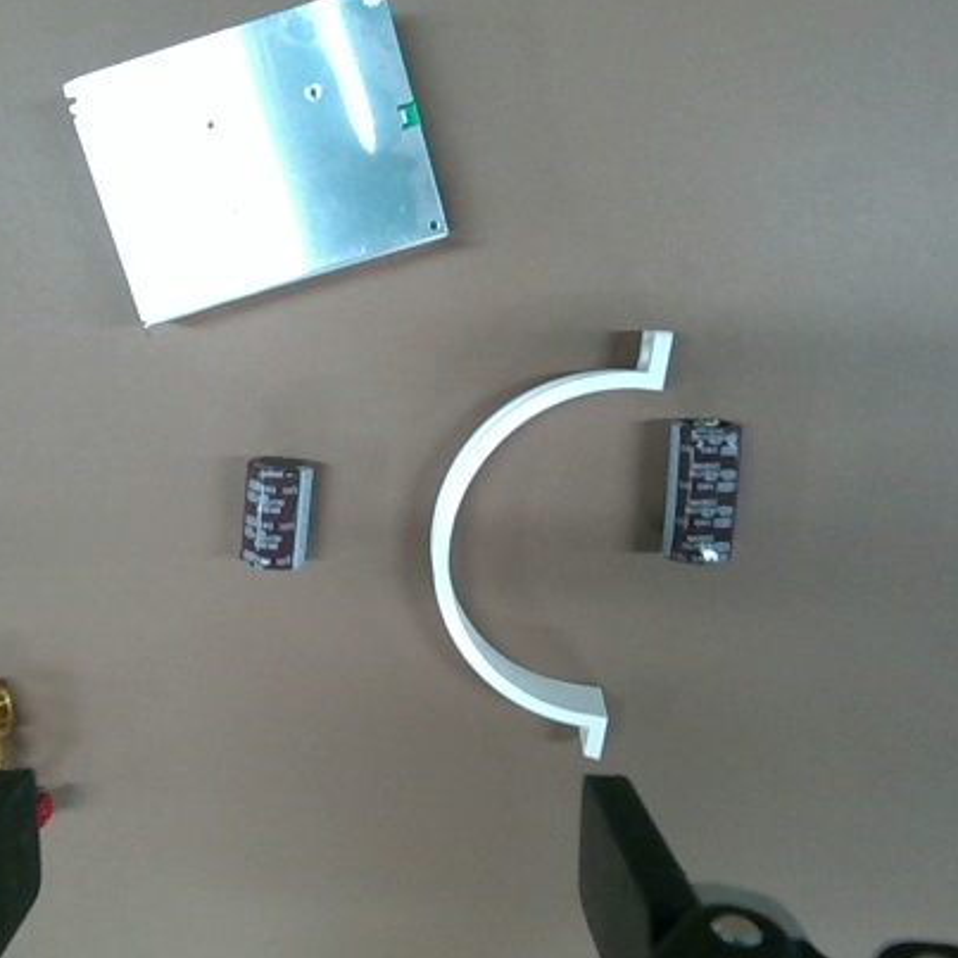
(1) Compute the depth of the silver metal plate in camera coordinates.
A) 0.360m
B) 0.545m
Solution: A
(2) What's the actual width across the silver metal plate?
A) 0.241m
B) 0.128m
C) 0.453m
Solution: B
